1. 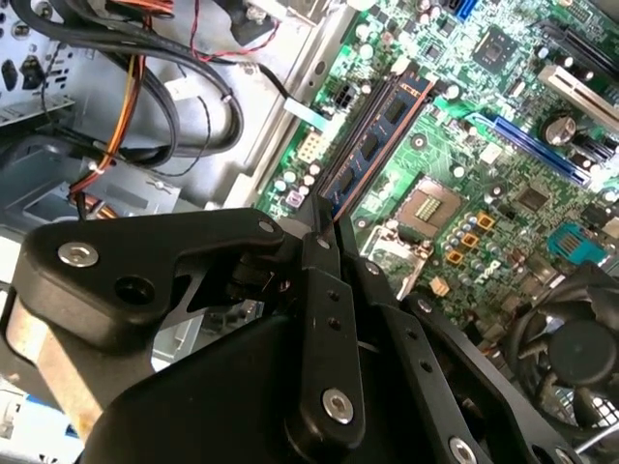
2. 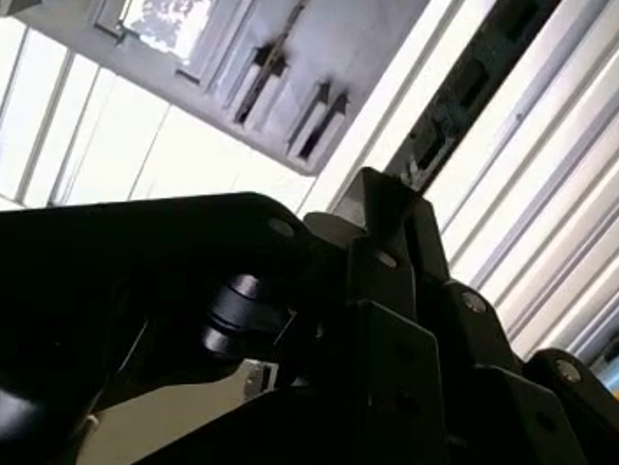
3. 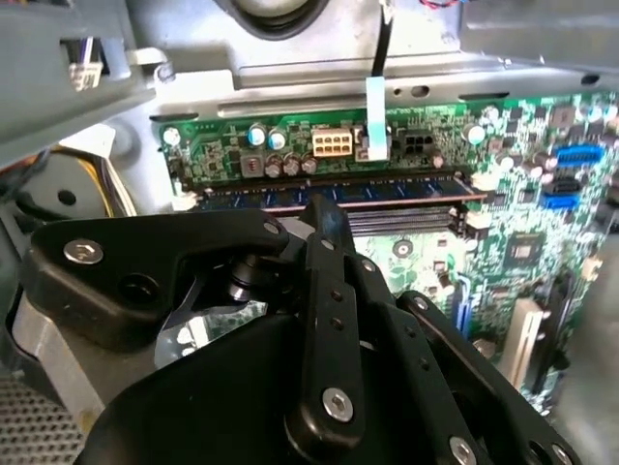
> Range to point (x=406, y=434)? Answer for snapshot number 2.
0.075 m.
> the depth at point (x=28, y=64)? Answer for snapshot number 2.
Roughly 0.363 m.
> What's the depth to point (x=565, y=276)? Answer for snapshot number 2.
It's 0.399 m away.
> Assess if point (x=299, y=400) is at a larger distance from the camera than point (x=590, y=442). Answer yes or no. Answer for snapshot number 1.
no
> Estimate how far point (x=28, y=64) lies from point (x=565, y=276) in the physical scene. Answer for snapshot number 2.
Around 0.316 m.
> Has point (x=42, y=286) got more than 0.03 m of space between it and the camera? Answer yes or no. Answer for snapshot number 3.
yes
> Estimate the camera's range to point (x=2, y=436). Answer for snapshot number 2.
Roughly 0.071 m from the viewpoint.
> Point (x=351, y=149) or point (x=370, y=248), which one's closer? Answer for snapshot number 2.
Point (x=370, y=248), it seems.
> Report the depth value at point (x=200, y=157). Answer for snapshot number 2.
0.381 m or so.
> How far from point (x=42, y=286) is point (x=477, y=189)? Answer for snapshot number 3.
I'd say 0.169 m.
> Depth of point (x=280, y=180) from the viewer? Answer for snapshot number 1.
0.278 m, roughly.
